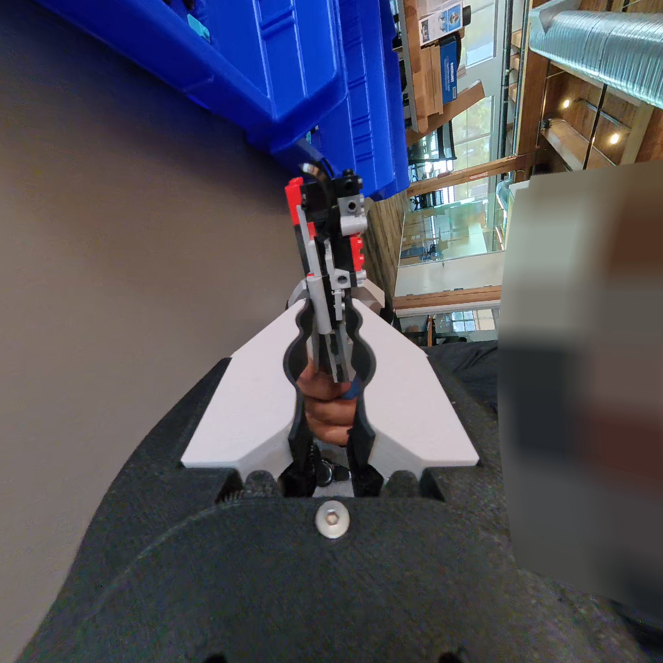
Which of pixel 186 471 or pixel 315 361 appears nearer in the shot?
pixel 186 471

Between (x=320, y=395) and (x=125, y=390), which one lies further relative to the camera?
(x=320, y=395)

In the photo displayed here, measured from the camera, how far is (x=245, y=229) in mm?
250

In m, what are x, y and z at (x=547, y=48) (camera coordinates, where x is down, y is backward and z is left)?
(-3.992, -3.920, -3.039)

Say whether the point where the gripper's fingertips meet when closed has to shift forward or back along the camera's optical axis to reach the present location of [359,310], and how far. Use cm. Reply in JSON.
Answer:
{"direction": "back", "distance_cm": 3.2}

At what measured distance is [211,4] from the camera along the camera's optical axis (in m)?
0.202

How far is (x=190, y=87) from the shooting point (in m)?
0.160

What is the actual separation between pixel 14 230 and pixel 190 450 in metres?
0.130

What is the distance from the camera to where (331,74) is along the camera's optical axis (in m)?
0.191

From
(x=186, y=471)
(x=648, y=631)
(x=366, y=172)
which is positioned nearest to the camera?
(x=186, y=471)

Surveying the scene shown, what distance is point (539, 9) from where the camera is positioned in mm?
3920

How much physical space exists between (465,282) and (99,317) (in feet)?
17.781

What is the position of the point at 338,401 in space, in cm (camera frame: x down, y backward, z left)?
(5.7, -22.7, -0.6)

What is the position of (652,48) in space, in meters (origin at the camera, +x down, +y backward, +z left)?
(-2.123, -2.089, -2.414)

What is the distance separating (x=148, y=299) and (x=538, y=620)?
0.196 metres

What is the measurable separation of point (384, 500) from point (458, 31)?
181.5 centimetres

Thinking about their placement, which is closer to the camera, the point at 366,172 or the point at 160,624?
the point at 160,624

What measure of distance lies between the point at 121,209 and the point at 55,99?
0.049 metres

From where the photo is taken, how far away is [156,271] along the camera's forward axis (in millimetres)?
170

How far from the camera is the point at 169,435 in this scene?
69 mm

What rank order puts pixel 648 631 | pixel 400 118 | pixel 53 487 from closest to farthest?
pixel 53 487, pixel 648 631, pixel 400 118

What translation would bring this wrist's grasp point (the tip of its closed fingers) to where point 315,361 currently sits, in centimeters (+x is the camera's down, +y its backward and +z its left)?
(3.6, -3.4, 1.1)

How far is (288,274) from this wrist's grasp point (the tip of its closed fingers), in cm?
17.5

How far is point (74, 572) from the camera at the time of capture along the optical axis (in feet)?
0.156

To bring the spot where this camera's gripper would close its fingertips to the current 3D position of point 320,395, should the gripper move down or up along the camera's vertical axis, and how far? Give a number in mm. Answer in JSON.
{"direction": "down", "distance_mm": 66}

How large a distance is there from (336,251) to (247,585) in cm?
12.0

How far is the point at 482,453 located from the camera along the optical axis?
65mm
